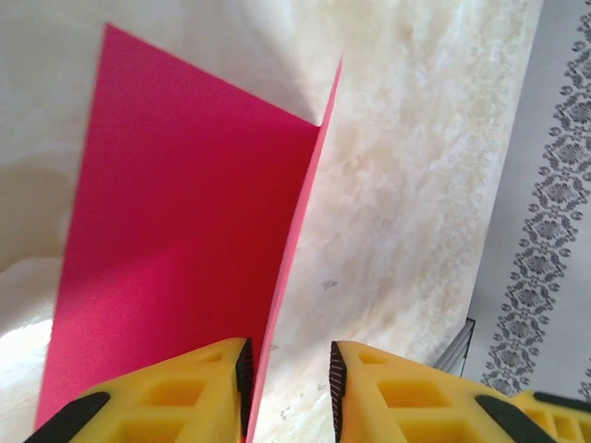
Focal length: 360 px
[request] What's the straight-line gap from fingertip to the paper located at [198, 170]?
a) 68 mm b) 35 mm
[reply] a
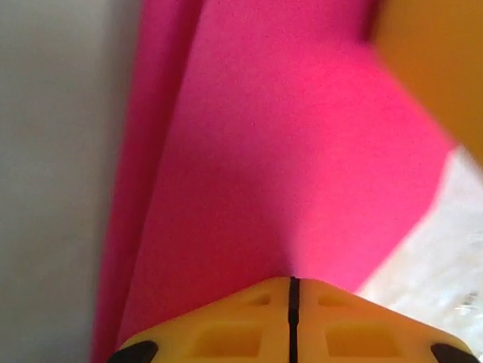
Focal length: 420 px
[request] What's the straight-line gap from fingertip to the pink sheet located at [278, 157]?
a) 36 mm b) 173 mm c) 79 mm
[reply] a
